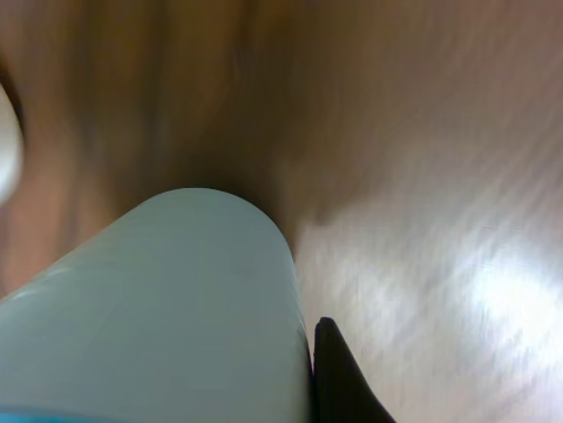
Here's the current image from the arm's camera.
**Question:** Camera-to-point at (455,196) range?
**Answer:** Measured from the camera, the point at (455,196) is 10.9 centimetres away.

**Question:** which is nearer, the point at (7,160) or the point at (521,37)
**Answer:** Of the point at (521,37) and the point at (7,160), the one nearer the lens is the point at (521,37).

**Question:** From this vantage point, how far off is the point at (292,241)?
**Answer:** The distance between the lens and the point at (292,241) is 12.3 centimetres.

